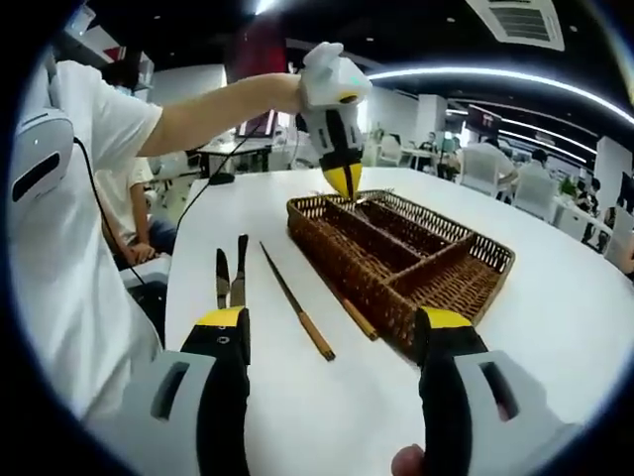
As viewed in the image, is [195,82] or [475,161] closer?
[475,161]

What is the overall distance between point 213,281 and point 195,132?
226mm

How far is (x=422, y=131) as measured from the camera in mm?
4889

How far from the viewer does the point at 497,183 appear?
1.535 m

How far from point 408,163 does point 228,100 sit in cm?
389.0

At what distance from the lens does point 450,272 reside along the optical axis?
273mm

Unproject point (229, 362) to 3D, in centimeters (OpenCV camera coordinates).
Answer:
(-3.9, 5.5, 6.1)

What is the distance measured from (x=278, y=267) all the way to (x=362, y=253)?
0.410 feet

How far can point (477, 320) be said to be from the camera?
0.447ft

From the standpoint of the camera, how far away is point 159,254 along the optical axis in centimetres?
68.3

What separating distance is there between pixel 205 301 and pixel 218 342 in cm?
16.8

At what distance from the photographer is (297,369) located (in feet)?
0.480

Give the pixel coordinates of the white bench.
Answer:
(594,297)

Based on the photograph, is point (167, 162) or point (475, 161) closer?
point (475, 161)

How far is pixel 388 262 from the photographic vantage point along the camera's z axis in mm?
285

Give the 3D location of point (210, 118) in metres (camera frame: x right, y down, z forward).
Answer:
(-0.178, -0.155, 0.251)

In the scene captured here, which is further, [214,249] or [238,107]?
[214,249]

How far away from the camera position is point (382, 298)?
18.9 cm
